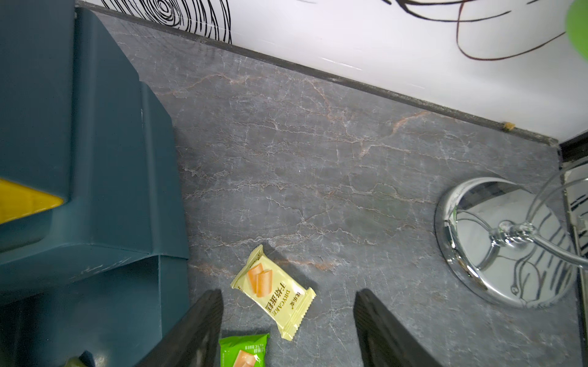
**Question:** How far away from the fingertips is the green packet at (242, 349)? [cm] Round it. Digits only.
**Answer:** 16

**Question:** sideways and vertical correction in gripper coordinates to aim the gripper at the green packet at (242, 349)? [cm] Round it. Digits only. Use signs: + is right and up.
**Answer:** (-5, -15)

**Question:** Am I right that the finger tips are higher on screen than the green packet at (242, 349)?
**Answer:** yes

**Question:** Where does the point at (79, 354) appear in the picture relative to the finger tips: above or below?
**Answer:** below

